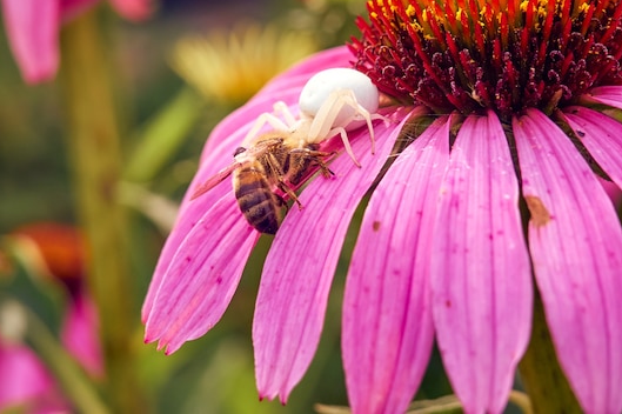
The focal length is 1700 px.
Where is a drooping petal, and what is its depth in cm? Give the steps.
Location: (309, 265)
Opposite edges: (260, 394), (382, 112)
Apparent size = sqrt((382 - 260)^2 + (394 - 112)^2) = 307 px
Physical size ≈ 3.1 cm
Distance from the camera = focal length * physical size / apparent size = 1700 * 3.1 / 307 = 17.2 cm
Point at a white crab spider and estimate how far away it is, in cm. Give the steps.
Location: (327, 109)
Opposite edges: (245, 138), (378, 94)
Apparent size = sqrt((378 - 245)^2 + (138 - 94)^2) = 140 px
Physical size ≈ 1.6 cm
Distance from the camera = focal length * physical size / apparent size = 1700 * 1.6 / 140 = 19.4 cm
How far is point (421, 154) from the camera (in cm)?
17.6
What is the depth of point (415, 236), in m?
0.167
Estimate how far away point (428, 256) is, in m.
0.165
